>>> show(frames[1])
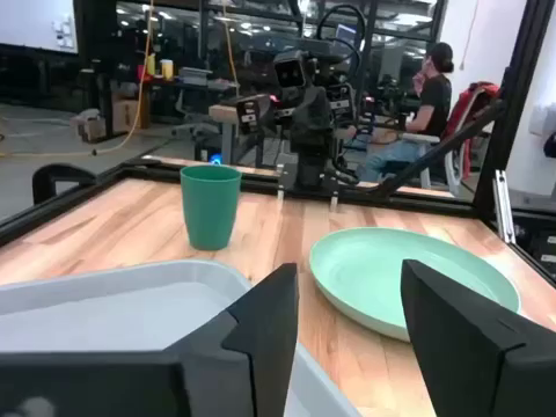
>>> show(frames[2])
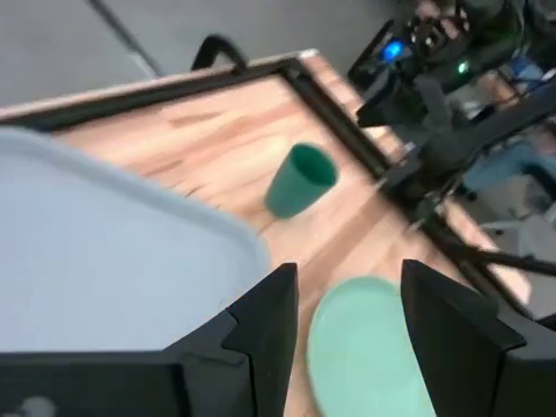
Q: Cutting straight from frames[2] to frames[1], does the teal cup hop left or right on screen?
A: left
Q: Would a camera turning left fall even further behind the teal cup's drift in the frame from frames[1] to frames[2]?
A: yes
